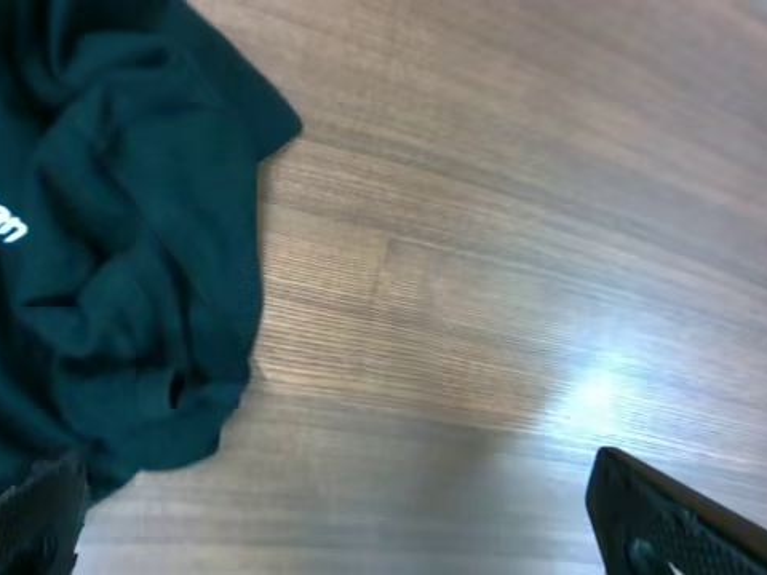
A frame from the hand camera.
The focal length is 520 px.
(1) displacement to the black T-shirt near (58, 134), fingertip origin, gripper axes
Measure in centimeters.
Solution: For the jaws to reach the black T-shirt near (58, 134), they need to travel 11.4 cm left, 3.6 cm up and 14.3 cm forward.
